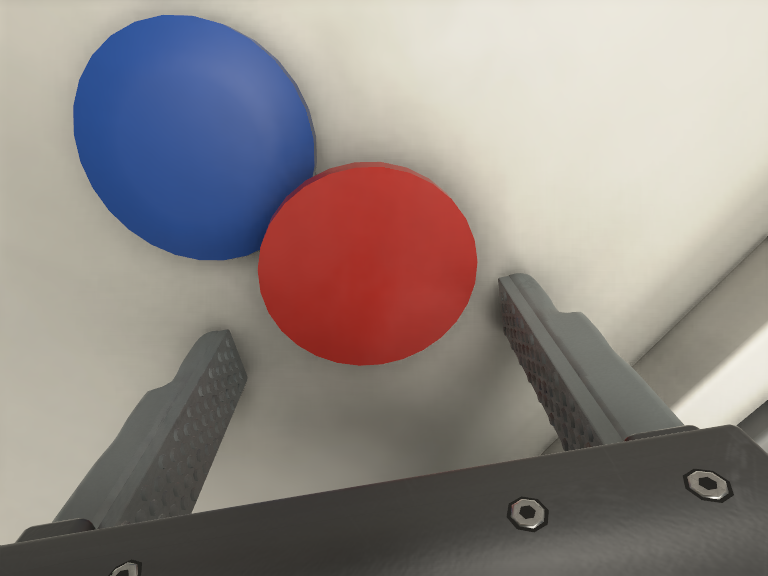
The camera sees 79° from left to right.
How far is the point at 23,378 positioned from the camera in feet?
0.516

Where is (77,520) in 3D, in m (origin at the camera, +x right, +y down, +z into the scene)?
(-0.053, 0.041, 0.081)

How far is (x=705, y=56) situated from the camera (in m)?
0.121

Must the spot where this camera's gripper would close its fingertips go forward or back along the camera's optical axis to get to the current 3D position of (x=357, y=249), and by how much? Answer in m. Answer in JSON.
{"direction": "back", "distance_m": 0.024}

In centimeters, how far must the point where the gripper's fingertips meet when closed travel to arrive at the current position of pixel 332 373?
2.1

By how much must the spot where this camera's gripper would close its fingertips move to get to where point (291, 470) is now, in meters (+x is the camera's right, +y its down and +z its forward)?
(-0.030, 0.055, 0.024)

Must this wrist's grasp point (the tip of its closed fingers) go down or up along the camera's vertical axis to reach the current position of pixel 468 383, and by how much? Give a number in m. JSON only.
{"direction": "down", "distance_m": 0.020}

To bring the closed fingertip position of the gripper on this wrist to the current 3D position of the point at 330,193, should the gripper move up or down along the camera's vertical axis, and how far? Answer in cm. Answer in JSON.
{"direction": "up", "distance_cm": 3.8}

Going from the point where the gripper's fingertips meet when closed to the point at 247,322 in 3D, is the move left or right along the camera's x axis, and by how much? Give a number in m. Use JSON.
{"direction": "left", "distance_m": 0.039}

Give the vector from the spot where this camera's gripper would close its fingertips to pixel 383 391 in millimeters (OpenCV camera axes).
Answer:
(5, 22, 10)

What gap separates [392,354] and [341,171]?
0.059 meters

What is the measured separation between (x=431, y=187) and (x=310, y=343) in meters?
0.058

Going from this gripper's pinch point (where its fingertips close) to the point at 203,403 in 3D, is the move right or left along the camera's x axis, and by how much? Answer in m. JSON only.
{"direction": "left", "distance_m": 0.043}

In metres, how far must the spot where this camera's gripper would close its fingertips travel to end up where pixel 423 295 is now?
0.026

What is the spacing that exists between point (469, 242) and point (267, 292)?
58 millimetres

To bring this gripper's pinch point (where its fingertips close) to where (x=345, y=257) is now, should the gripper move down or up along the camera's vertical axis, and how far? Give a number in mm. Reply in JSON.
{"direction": "up", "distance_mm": 22}

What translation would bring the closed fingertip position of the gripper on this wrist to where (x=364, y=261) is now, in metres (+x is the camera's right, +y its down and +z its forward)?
(0.000, -0.021, -0.023)

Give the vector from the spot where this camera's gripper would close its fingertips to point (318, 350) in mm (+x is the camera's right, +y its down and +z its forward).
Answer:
(-15, 5, -10)

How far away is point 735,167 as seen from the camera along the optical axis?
133 millimetres

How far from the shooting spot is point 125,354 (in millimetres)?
154
